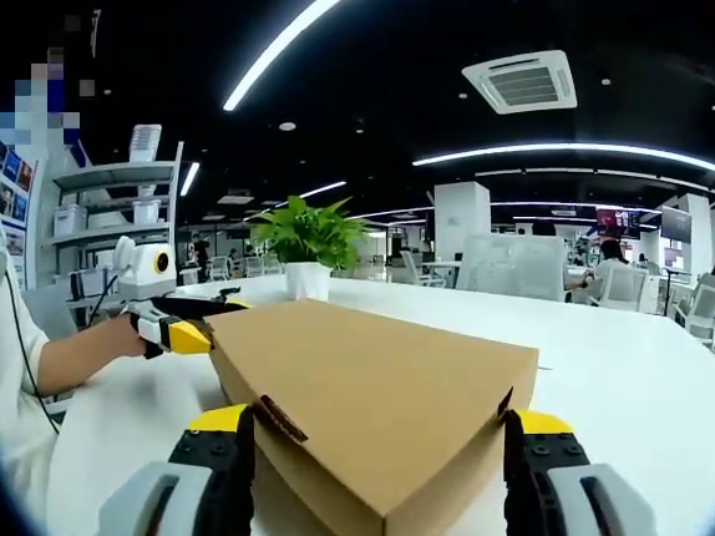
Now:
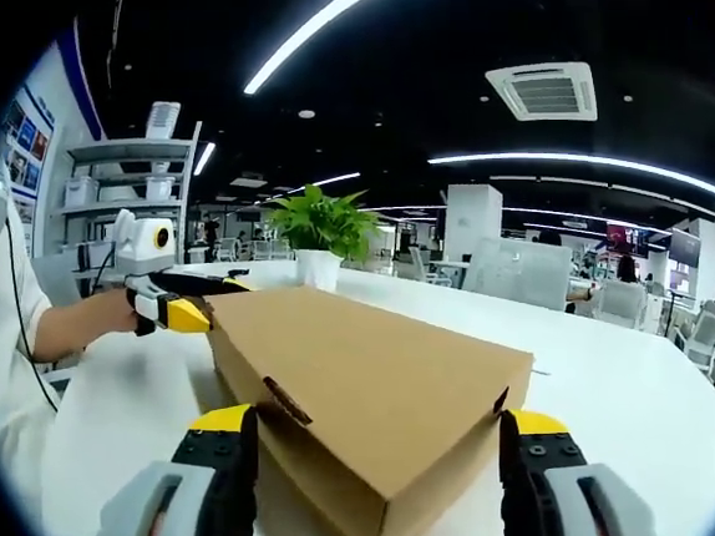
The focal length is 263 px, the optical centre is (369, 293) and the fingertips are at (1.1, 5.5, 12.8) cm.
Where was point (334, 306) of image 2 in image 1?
[330, 316]
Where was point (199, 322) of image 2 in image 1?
[201, 342]
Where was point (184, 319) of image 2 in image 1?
[186, 341]
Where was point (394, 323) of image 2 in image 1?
[392, 329]
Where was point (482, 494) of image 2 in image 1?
[496, 494]
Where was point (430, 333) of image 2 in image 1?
[430, 336]
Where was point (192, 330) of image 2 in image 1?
[194, 352]
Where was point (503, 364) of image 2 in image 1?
[508, 363]
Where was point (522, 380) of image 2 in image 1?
[528, 378]
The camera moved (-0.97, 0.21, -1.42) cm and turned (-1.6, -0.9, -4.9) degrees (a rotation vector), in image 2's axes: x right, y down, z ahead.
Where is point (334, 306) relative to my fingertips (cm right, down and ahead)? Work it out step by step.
In image 1: (330, 316)
Lens distortion: small
Without the rotation = (330, 316) rotated by (1.6, 0.9, 4.9) degrees = (333, 305)
Shift in x = 333 - 334 = -1 px, too small to triangulate
Depth ≈ 25.2 cm
Right of the camera = (x - centre x) · depth / focal length = (334 - 369) · 25.2 / 263 = -3.4 cm
Down from the camera = (y - centre y) · depth / focal length = (306 - 293) · 25.2 / 263 = 1.2 cm
From the fingertips = (right, down, depth) - fingertips = (-3.4, 1.2, 25.2) - (1.1, 5.5, 12.8) = (-4.5, -4.3, 12.4) cm
Between the fingers? no
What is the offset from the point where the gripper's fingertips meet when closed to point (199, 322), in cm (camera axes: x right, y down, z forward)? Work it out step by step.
In image 1: (201, 342)
Lens distortion: too large to triangulate
Depth ≈ 19.9 cm
Right of the camera ≈ -15.2 cm
Down from the camera ≈ 2.5 cm
From the fingertips = (right, down, depth) - fingertips = (-15.2, 2.5, 19.9) - (1.1, 5.5, 12.8) = (-16.3, -3.0, 7.1) cm
Between the fingers? no
